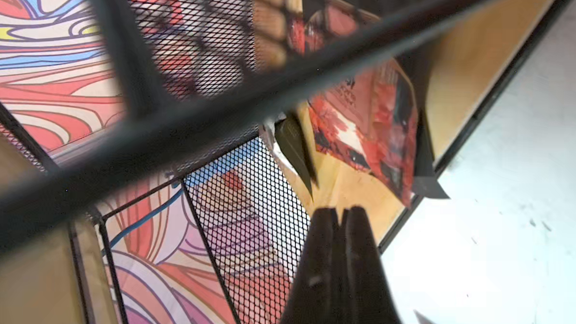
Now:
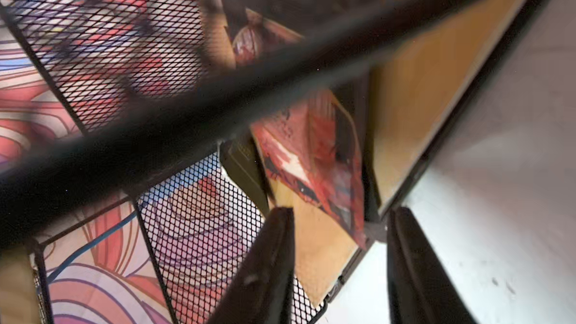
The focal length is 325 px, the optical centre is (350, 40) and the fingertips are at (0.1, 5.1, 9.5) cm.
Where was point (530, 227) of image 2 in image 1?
[566, 166]
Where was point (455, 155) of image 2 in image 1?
[501, 112]
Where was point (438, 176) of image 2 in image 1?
[484, 134]
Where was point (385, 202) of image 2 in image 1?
[438, 157]
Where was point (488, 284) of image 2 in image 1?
[527, 226]
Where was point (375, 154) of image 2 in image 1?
[429, 115]
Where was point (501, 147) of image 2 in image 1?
[542, 99]
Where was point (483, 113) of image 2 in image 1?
[528, 73]
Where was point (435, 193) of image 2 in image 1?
[480, 150]
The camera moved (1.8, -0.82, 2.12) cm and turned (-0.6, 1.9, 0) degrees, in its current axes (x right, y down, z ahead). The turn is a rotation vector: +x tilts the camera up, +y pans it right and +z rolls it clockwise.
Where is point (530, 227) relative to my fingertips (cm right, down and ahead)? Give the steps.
In image 1: (566, 166)
Lens distortion: small
With the camera's turn undone = (566, 166) rotated by (0.6, -1.9, 0) degrees = (550, 160)
Disparity in y = 160 - 227 = -67 px
Pixels from centre = 160 - 40 = 120 px
Depth = (focal length * move down - pixels from centre * move ahead) / disparity = (325 * (-0.82) - 120 * 2.12) / (-67) = (-266.5 - 254.4) / (-67) = -520.9 / (-67) = 7.8 cm
Right of the camera ≈ 4.3 cm
Down from the camera ≈ 4.2 cm
Offset = (right, down, depth) - fingertips = (4.3, 4.2, 7.8) - (0.1, 5.1, 9.5) = (4.2, -0.9, -1.7) cm
Between the fingers? maybe
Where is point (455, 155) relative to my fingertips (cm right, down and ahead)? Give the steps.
In image 1: (501, 112)
Lens distortion: small
With the camera's turn undone = (501, 112) rotated by (0.6, -1.9, 0) degrees = (488, 107)
Disparity in y = 107 - 155 = -48 px
Pixels from centre = 107 - 40 = 67 px
Depth = (focal length * move down - pixels from centre * move ahead) / disparity = (325 * (-0.82) - 67 * 2.12) / (-48) = (-266.5 - 142.04) / (-48) = -408.54 / (-48) = 8.5 cm
Right of the camera ≈ 2.8 cm
Down from the camera ≈ 2.8 cm
Offset = (right, down, depth) - fingertips = (2.8, 2.8, 8.5) - (0.1, 5.1, 9.5) = (2.7, -2.3, -1.0) cm
Between the fingers? no
